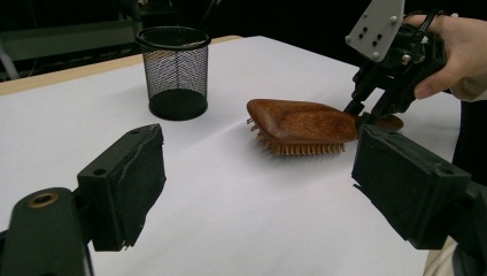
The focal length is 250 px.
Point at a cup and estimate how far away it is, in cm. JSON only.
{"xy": [175, 71], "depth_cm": 29.3}
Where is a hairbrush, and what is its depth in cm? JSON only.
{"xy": [301, 121], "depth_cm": 28.2}
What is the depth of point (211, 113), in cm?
35.9
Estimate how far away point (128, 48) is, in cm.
203.0
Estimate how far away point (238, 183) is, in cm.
25.7
